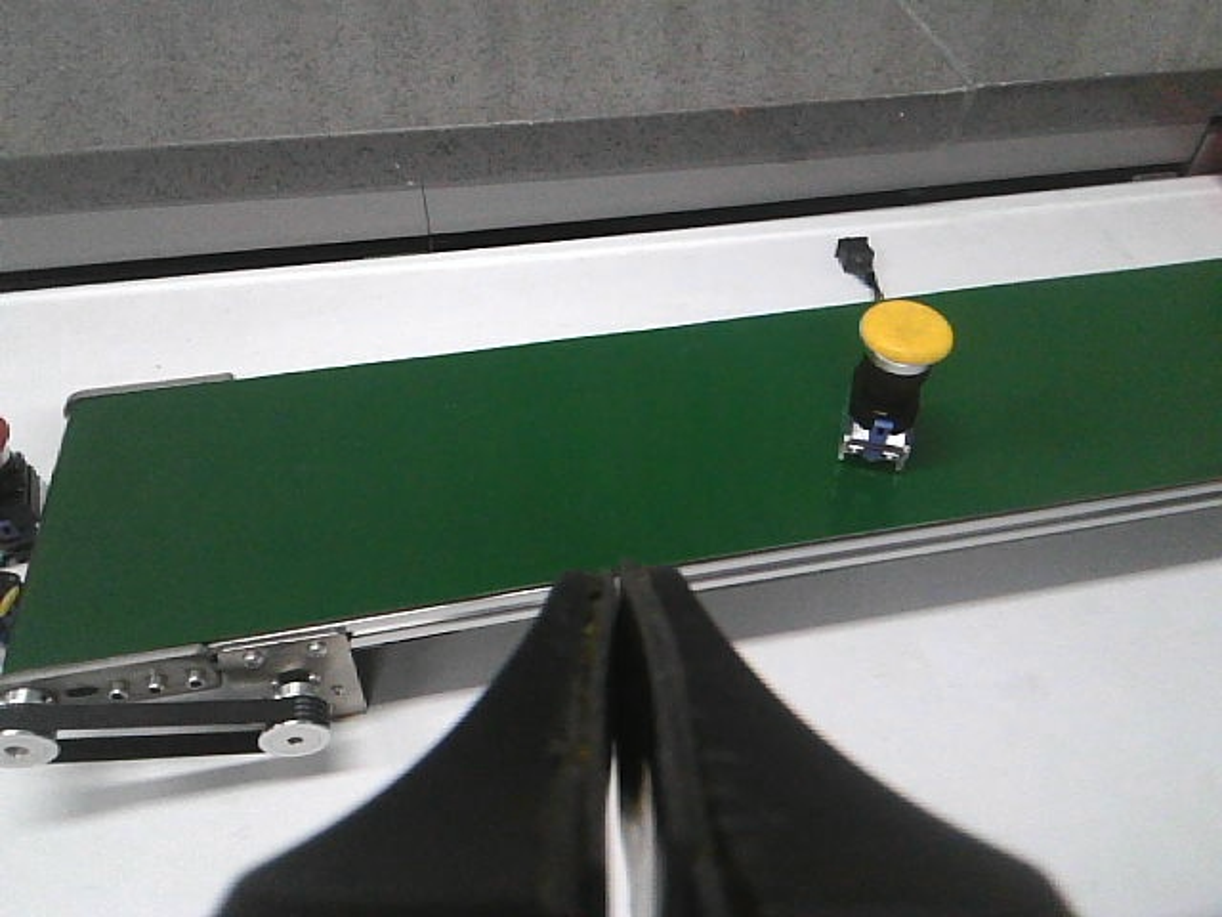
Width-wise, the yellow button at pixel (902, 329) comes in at 0.03 m.
